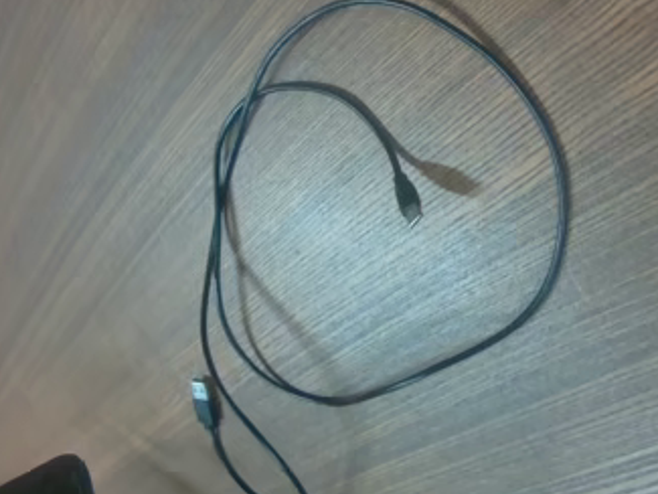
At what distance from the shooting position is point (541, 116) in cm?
25.2

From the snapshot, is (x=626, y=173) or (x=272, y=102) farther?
(x=272, y=102)

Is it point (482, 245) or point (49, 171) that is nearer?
point (482, 245)

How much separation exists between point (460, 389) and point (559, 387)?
50 millimetres

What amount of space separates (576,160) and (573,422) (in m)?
0.114

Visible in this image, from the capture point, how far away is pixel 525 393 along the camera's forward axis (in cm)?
28.8

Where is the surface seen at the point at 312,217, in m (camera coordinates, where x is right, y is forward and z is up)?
(-0.007, 0.341, 0.015)

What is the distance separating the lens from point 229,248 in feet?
1.263

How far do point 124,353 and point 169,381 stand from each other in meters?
0.046

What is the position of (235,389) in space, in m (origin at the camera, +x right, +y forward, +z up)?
(-0.056, 0.415, -0.088)

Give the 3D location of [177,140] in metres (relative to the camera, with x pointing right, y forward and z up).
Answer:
(-0.085, 0.391, 0.061)

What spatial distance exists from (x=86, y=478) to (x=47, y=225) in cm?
44.0

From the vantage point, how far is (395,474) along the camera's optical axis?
1.145ft

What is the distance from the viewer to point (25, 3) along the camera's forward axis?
0.450 meters

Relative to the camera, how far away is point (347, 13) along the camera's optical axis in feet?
0.979

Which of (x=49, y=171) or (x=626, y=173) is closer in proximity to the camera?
(x=626, y=173)

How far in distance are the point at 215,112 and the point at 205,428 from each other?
0.682 feet

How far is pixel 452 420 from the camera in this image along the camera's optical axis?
317mm

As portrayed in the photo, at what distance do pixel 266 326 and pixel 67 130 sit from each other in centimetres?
19.6

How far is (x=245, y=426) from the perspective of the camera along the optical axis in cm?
41.7

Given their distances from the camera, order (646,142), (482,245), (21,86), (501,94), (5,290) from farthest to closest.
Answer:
(5,290)
(21,86)
(482,245)
(501,94)
(646,142)

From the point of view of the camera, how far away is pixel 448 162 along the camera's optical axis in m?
0.284

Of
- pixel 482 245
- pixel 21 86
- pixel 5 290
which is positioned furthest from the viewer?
pixel 5 290
